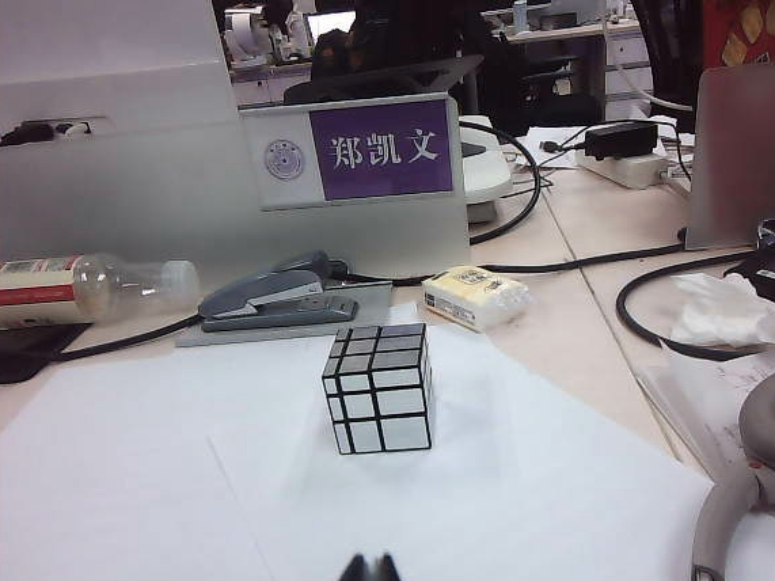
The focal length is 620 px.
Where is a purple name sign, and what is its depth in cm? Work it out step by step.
Location: (383, 150)
Edges: (317, 155), (449, 145)
Size in pixels = √((449 − 317)² + (155 − 145)²) = 132 px
Real size ≈ 12.0 cm
Distance = focal length × real size / size in pixels = 620 × 12.0 / 132 = 56.4 cm
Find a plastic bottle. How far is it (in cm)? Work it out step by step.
Location: (75, 288)
Edges: (89, 256), (94, 321)
Size in pixels = √((94 − 89)² + (321 − 256)²) = 65 px
Real size ≈ 6.1 cm
Distance = focal length × real size / size in pixels = 620 × 6.1 / 65 = 58.2 cm
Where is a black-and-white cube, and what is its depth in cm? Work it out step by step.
Location: (376, 379)
Edges: (373, 328), (382, 451)
Size in pixels = √((382 − 373)² + (451 − 328)²) = 123 px
Real size ≈ 7.6 cm
Distance = focal length × real size / size in pixels = 620 × 7.6 / 123 = 38.3 cm
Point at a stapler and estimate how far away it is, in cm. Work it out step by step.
Location: (282, 295)
Edges: (274, 267), (279, 326)
Size in pixels = √((279 − 274)² + (326 − 267)²) = 59 px
Real size ≈ 5.1 cm
Distance = focal length × real size / size in pixels = 620 × 5.1 / 59 = 53.6 cm
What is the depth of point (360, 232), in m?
0.59
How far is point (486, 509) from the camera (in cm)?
32.4
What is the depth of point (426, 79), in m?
0.80
